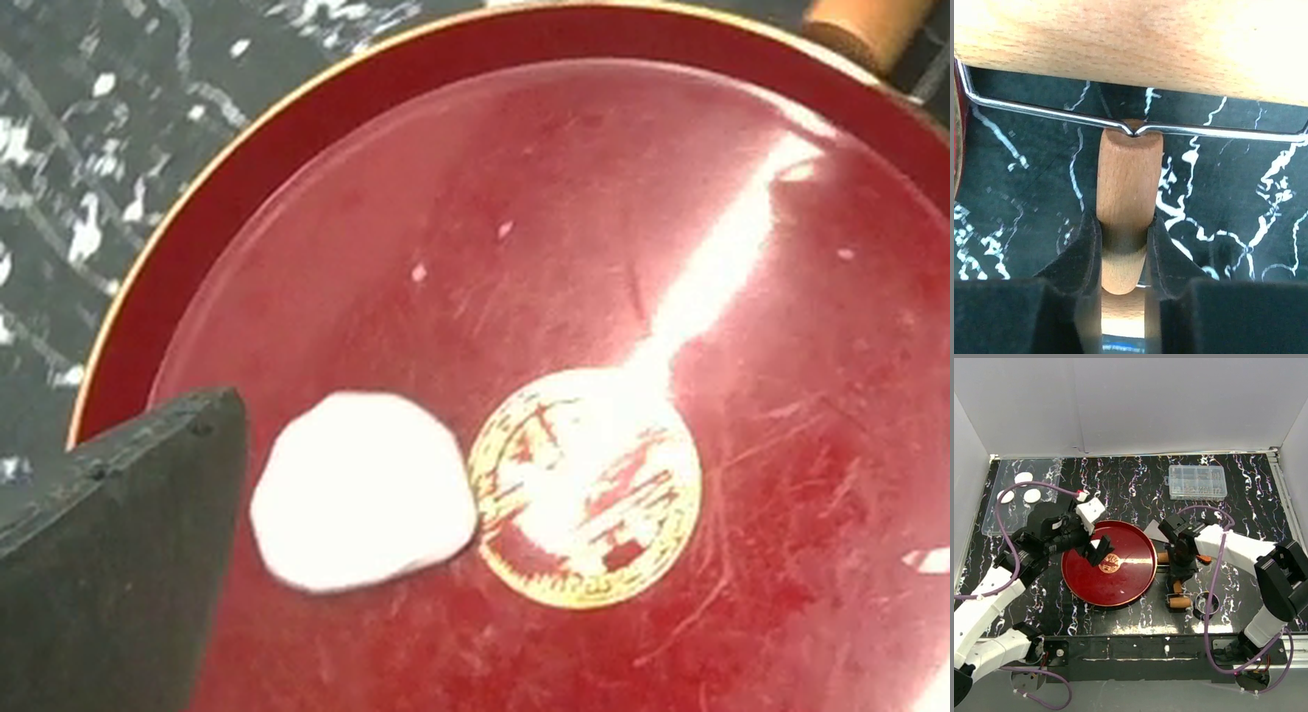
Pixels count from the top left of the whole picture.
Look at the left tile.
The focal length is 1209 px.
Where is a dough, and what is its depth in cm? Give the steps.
Position in the image: (361, 491)
Edge pixels: (333, 397), (379, 583)
Size in pixels = sqrt((379 - 333)**2 + (583 - 397)**2) = 192 px
Actual size ~ 5.8 cm
Depth = focal length * actual size / size in pixels = 1209 * 5.8 / 192 = 36.5 cm
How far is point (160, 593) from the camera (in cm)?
12.2
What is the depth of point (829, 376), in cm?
36.6
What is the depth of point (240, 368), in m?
0.379
